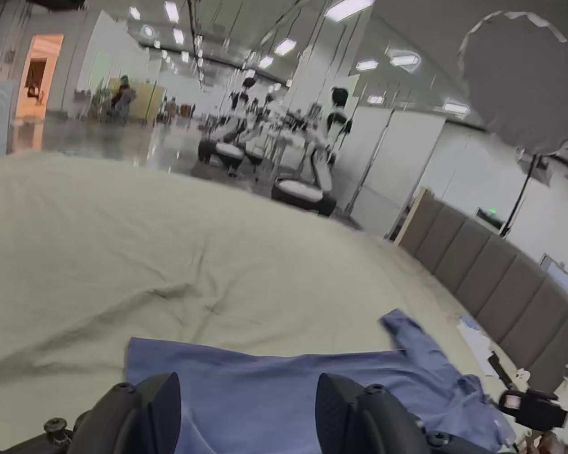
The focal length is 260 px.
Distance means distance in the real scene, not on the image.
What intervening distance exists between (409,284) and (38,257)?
3.383 ft

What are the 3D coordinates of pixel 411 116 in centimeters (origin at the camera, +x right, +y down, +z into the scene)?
(168.4, -147.7, 296.1)

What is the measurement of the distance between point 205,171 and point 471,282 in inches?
131.94

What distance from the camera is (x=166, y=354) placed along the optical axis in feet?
0.779

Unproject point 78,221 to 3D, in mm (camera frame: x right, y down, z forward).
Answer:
(-409, -26, 403)

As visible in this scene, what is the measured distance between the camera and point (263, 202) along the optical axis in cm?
105.1

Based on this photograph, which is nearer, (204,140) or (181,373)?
(181,373)

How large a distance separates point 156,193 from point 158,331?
0.538 metres

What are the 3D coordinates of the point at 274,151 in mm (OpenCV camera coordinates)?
(-153, -1431, 4747)

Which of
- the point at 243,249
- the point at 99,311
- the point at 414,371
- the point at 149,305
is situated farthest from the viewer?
the point at 243,249

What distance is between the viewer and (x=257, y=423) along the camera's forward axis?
0.209m

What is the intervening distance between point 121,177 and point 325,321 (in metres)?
0.754

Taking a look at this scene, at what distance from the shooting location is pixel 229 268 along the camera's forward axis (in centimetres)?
47.6

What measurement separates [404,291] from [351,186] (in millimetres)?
3325

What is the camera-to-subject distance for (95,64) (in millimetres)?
4776

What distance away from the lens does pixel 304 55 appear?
18.539ft

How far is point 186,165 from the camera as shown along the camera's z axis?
3483 mm

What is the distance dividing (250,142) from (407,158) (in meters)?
3.480

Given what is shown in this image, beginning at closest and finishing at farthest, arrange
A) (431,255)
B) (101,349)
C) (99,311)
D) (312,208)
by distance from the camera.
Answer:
(101,349) → (99,311) → (431,255) → (312,208)

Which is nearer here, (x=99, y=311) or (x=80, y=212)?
(x=99, y=311)

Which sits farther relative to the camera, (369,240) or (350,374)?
(369,240)

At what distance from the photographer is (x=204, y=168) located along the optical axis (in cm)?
361.8

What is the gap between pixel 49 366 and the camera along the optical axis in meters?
0.151
